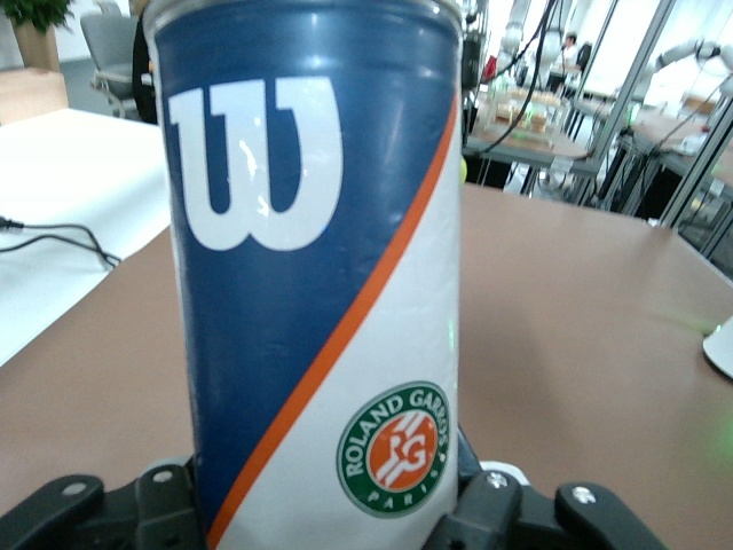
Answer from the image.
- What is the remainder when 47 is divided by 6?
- The remainder is 5.
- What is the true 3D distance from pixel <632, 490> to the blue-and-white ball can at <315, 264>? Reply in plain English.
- Roughly 548 mm in a straight line.
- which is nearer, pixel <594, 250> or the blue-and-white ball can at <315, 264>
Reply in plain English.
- Closer: the blue-and-white ball can at <315, 264>
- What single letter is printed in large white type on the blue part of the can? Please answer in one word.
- W
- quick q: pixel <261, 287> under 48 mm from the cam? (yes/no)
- No
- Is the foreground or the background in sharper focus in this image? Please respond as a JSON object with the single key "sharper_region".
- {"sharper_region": "foreground"}
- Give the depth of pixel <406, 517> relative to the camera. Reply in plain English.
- Estimated at 104 mm.
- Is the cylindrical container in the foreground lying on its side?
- No, it is upright.
